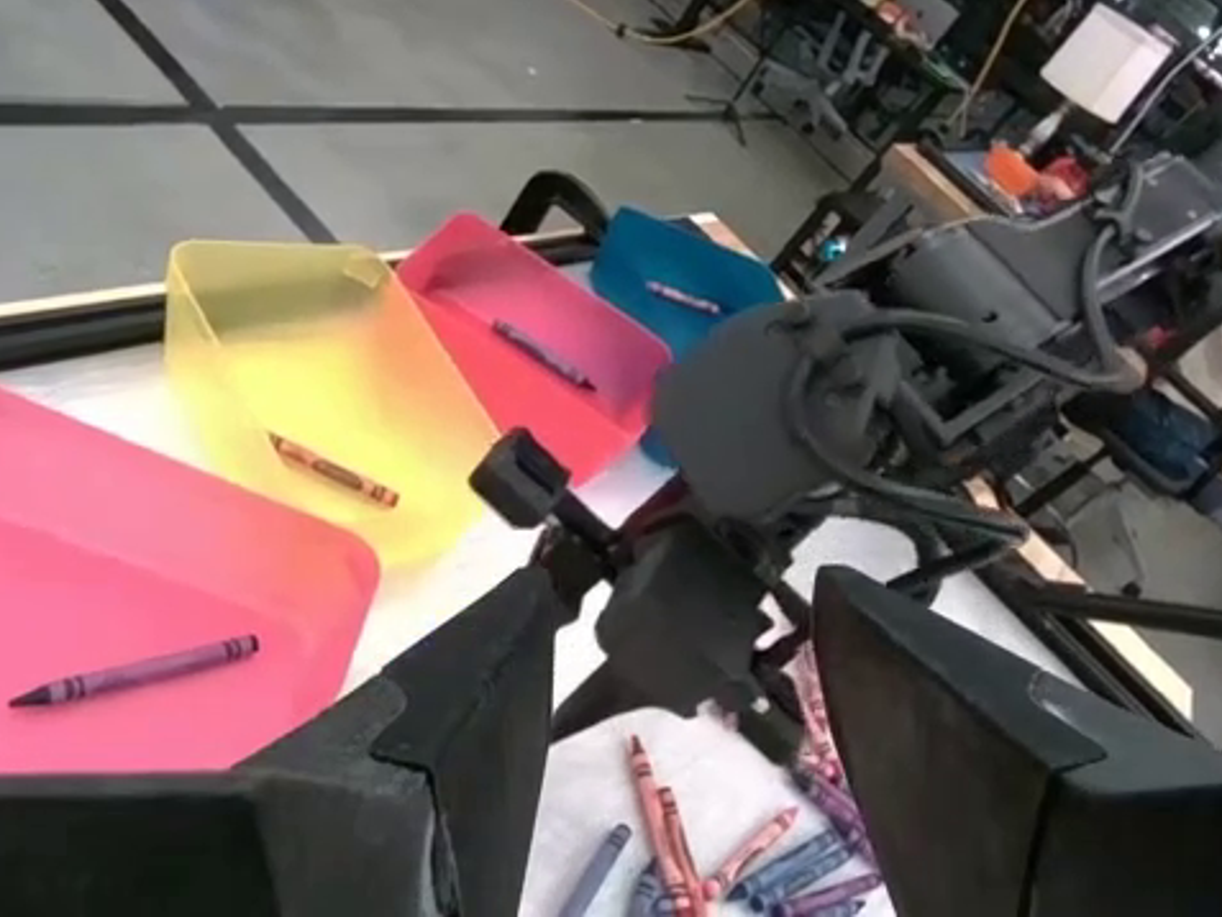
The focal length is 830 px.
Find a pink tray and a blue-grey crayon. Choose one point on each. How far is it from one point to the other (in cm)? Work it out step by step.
Pink tray: pixel (477, 280), depth ≈ 62.7 cm
Blue-grey crayon: pixel (603, 861), depth ≈ 40.7 cm
Gap in the image plane ≈ 34.8 cm
Depth gap = 62.7 − 40.7 = 22.0 cm
Total distance = √(gap in the image plane² + depth gap²) = √(34.8² + 22.0²) = 41.2 cm
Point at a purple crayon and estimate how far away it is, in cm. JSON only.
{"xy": [157, 669], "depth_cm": 34.9}
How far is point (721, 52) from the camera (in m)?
5.370
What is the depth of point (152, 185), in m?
1.888
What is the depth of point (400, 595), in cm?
45.3
